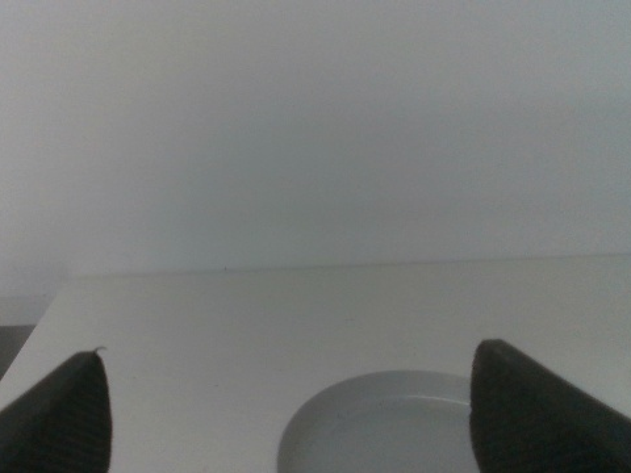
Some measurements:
gripper centering move for the grey bowl seen at (389, 421) = Right 7.9 cm, down 19.6 cm
the grey bowl seen at (389, 421) distance along gripper axis = 24.1 cm
